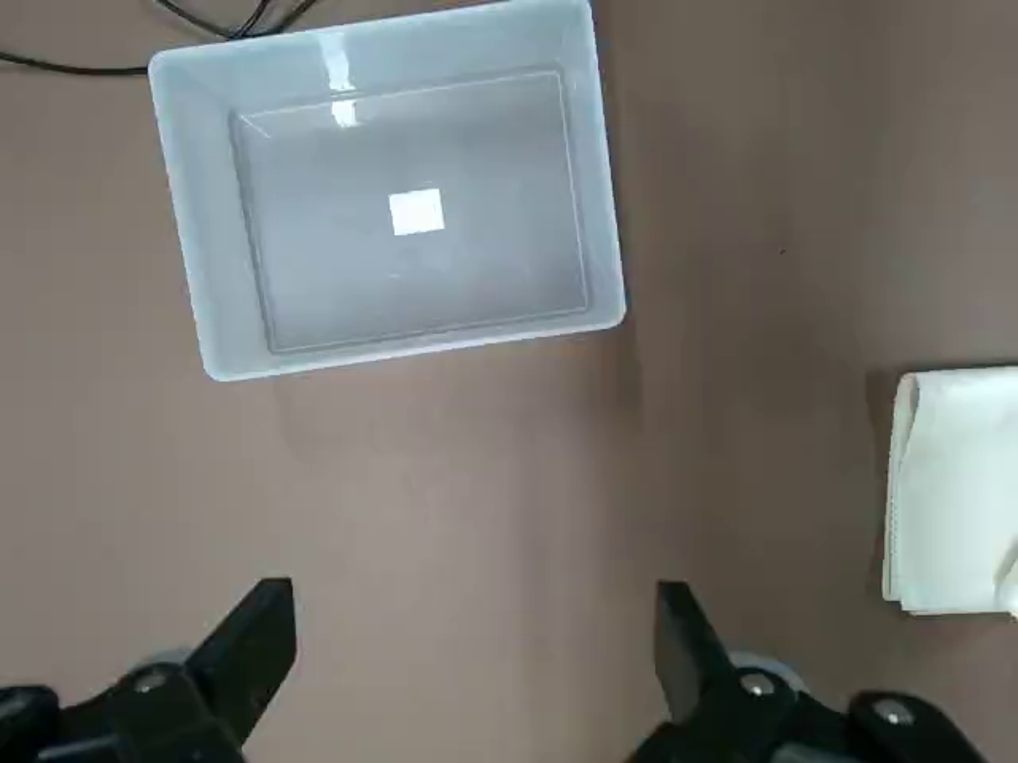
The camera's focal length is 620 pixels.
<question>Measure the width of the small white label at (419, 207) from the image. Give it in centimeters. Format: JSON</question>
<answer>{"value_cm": 4.6}</answer>
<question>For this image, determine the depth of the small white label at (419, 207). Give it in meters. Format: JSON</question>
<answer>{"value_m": 0.553}</answer>
